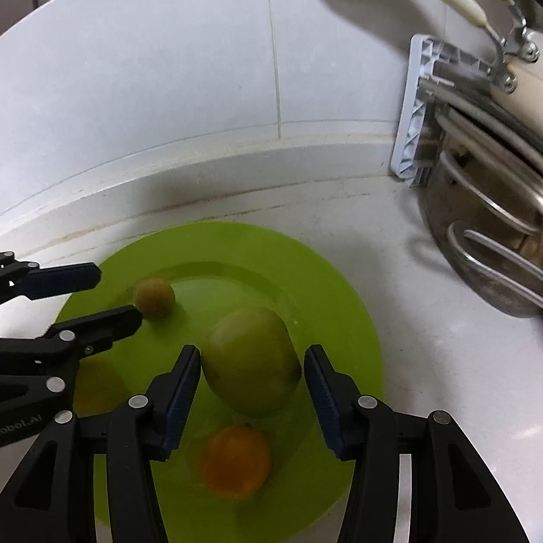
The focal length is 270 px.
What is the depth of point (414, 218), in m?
0.214
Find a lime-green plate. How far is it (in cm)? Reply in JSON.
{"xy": [221, 268], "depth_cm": 18.4}
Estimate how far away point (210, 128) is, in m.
0.205
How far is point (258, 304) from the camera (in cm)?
17.0
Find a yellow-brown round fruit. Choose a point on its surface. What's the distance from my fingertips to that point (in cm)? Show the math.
Where the fingertips would meet: at (255, 351), depth ≈ 12.9 cm
Yellow-brown round fruit: at (153, 302), depth ≈ 15.7 cm
Forward = object depth - fingertip depth = 15.7 - 12.9 = 2.8 cm
Right of the fingertips ≈ -6.3 cm
Down from the fingertips ≈ -2.2 cm
Distance = √(forward² + right² + down²) = √(2.8² + (-6.3)² + (-2.2)²) = 7.2 cm
